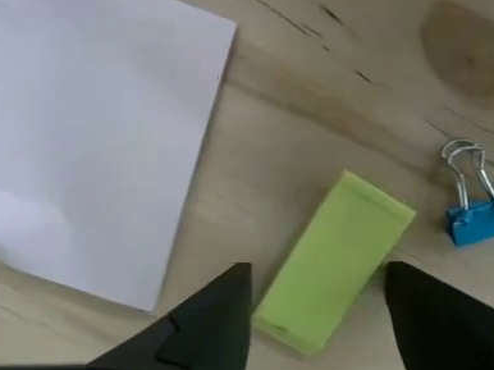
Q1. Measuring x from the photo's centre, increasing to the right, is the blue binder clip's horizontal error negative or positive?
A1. Positive.

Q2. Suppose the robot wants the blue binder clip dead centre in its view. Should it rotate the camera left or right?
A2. Right.

